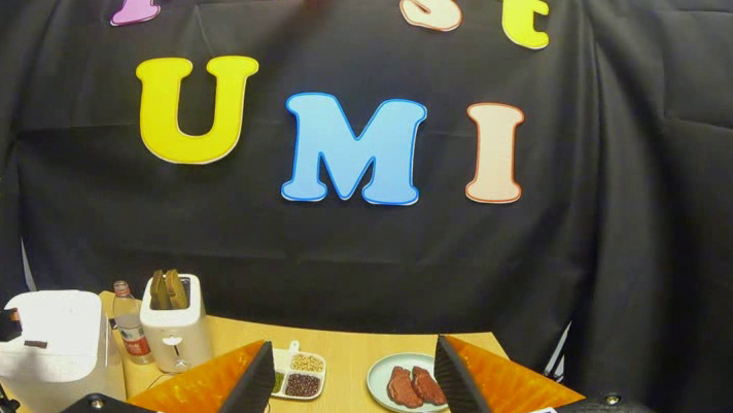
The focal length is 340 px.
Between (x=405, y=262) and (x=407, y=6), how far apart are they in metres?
0.789

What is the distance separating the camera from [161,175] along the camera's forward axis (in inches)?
28.83

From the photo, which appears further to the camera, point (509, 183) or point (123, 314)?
point (509, 183)

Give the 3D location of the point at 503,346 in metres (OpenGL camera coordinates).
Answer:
(0.443, -0.504, -0.908)

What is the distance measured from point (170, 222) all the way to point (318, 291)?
1.472ft

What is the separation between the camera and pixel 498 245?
0.882 m

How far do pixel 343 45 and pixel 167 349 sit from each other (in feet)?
2.832

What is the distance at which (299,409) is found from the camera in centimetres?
49.3

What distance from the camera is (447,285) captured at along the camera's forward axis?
886mm

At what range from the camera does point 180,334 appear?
1.606ft

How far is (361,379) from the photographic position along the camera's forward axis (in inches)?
23.71

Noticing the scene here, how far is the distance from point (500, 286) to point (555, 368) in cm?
44.5

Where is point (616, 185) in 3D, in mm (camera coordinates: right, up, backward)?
(689, 64, -721)

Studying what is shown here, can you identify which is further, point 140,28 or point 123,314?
point 140,28

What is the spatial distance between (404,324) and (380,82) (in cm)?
74.6

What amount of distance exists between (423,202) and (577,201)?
19.11 inches

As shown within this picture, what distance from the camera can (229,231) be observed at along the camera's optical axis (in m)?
0.791

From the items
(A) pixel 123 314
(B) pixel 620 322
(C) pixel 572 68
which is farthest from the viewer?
(C) pixel 572 68

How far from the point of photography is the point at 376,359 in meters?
0.674

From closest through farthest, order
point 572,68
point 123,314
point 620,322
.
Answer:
point 123,314 < point 620,322 < point 572,68

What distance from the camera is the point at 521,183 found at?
2.832ft

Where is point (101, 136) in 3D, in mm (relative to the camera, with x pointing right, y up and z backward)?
(-723, 220, -673)
